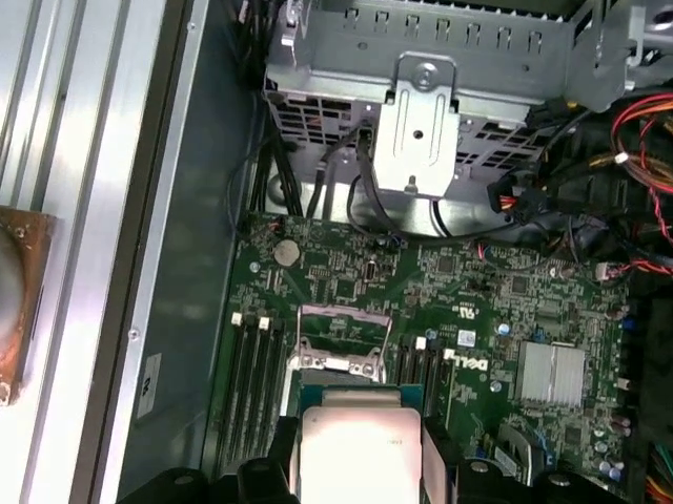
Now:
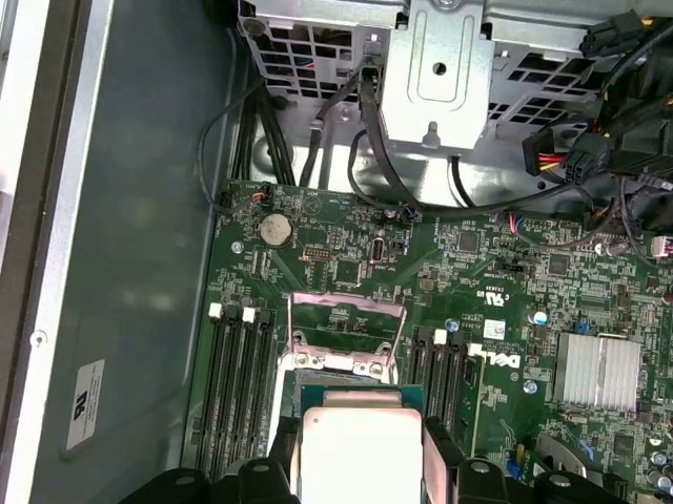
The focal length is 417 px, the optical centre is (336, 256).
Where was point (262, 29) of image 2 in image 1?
[281, 99]
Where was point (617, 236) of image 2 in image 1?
[568, 262]
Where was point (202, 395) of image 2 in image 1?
[223, 389]
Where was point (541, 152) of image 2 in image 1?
[501, 195]
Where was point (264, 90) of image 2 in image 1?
[279, 138]
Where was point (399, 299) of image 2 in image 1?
[387, 312]
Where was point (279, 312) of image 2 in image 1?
[288, 321]
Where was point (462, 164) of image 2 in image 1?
[441, 200]
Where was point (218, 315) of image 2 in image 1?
[238, 323]
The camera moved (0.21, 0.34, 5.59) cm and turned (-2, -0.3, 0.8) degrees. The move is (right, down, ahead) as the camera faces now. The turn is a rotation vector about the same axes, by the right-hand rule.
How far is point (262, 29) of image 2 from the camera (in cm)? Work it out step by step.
In image 1: (281, 99)
Lens distortion: small
With the camera's turn undone = (281, 99) rotated by (2, 0.3, -0.8) degrees = (280, 83)
Shift in y = 83 - 29 = 54 px
Pixels from centre = 83 - 256 = -173 px
Depth = (focal length · move down - pixels from centre · move ahead) / shift = (417 · 0.34 - (-173) · 5.59) / 54 = (141.78 - (-967.07)) / 54 = 1108.85 / 54 = 20.5 cm
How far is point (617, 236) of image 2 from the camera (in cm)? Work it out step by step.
In image 1: (568, 262)
Lens distortion: small
With the camera's turn undone = (568, 262) rotated by (2, 0.3, -0.8) degrees = (571, 244)
Shift in x = 571 - 617 = -46 px
Pixels from centre = 571 - 336 = 235 px
Depth = (focal length · move right - pixels from centre · move ahead) / shift = (417 · 0.21 - 235 · 5.59) / (-46) = (87.57 - 1313.65) / (-46) = -1226.08 / (-46) = 26.7 cm
